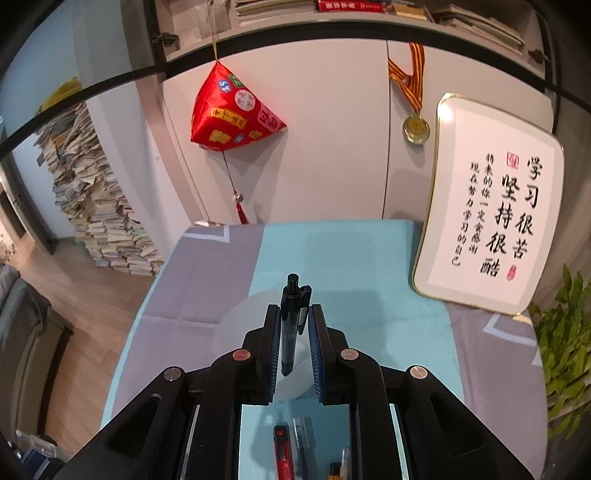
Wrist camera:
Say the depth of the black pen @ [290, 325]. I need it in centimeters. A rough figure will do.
Maybe 12 cm.
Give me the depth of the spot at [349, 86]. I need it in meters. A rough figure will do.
It's 0.36 m away.
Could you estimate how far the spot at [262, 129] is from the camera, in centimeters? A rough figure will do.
41 cm from the camera.
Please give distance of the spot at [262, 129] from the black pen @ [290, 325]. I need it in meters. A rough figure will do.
About 0.41 m, straight-line.
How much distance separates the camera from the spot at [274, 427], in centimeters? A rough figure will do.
Looks like 17 cm.
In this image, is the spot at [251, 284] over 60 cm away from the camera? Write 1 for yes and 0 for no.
0
